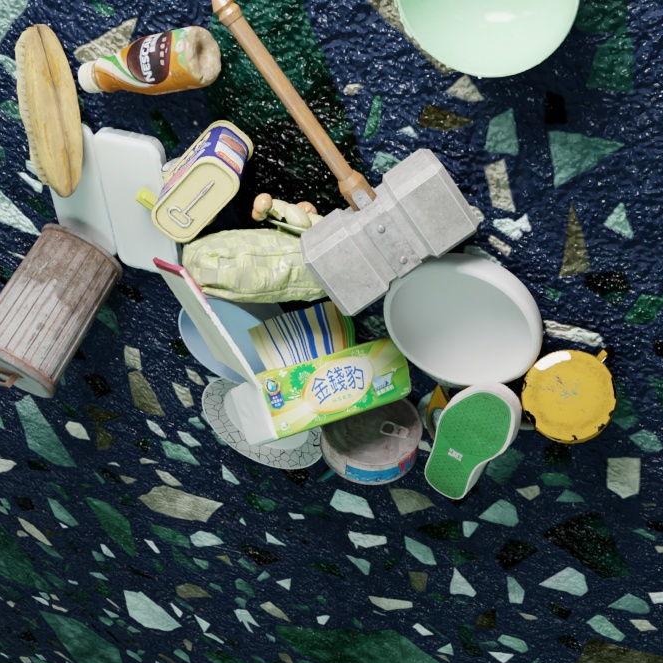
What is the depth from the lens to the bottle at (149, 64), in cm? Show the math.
Edge pixels: (77, 78), (220, 52)
Physical size across the view ≈ 15.3 cm
Apparent size = √((220 − 77)² + (78 − 52)²) = 145 px
Focal length ≈ 920 px
Distance from the camera = focal length × physical size ÷ apparent size = 920 × 15.3 ÷ 145 = 97.1 cm
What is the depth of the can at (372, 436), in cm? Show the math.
Edge pixels: (324, 460), (423, 426)
Physical size across the view ≈ 13.4 cm
Apparent size = √((423 − 324)² + (460 − 426)²) = 105 px
Distance from the camera = focal length × physical size ÷ apparent size = 920 × 13.4 ÷ 105 = 117.4 cm
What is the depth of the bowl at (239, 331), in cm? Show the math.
Edge pixels: (179, 313), (281, 313)
Physical size across the view ≈ 13.2 cm
Apparent size = 281 − 179 = 102 px
Distance from the camera = focal length × physical size ÷ apparent size = 920 × 13.2 ÷ 102 = 119.1 cm
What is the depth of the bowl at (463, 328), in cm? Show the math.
Edge pixels: (384, 319), (542, 320)
Physical size across the view ≈ 17.5 cm
Apparent size = √((542 − 384)² + (320 − 319)²) = 158 px
Distance from the camera = focal length × physical size ÷ apparent size = 920 × 17.5 ÷ 158 = 101.9 cm
